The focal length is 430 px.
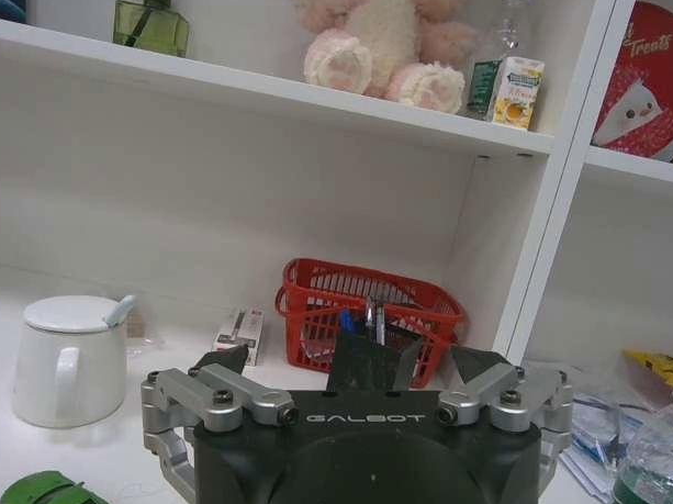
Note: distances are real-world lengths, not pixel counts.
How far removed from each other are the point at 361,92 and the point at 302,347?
312mm

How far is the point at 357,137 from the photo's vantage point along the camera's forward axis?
0.647 m

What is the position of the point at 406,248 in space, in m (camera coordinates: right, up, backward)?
(0.111, 0.005, -0.683)

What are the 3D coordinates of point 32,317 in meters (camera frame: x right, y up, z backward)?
(-0.251, -0.054, -0.348)

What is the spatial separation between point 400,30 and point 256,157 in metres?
0.269

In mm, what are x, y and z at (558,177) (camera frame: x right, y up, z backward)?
(225, 76, -437)

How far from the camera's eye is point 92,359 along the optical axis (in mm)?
358

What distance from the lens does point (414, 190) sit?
66.5cm

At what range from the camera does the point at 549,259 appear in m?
0.456

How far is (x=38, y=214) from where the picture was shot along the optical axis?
664 millimetres

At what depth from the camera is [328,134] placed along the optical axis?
0.645 m

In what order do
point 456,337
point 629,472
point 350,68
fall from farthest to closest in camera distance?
point 456,337 > point 350,68 > point 629,472

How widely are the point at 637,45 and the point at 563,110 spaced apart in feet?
0.814

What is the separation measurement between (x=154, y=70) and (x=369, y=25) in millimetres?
254

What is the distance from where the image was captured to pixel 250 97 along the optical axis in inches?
18.46

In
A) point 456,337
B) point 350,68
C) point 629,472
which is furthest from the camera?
point 456,337

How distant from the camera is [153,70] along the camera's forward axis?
0.410 metres

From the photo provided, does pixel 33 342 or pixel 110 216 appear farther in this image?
pixel 110 216

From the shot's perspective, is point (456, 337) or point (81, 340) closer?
point (81, 340)

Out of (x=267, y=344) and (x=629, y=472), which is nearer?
(x=629, y=472)

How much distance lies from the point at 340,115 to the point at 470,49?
201 mm

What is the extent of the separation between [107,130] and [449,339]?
58.1cm

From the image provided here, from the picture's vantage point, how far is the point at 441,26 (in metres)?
0.537
